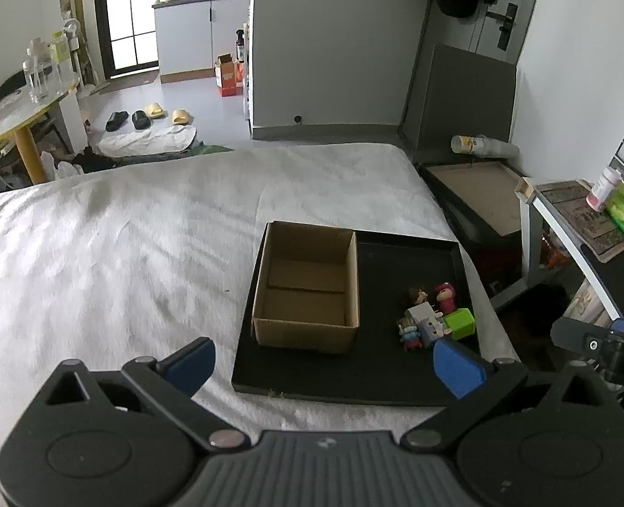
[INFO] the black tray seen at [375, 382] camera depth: 48.6 centimetres.
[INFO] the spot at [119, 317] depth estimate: 52.5 centimetres.
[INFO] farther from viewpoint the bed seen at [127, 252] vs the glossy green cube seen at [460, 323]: The bed.
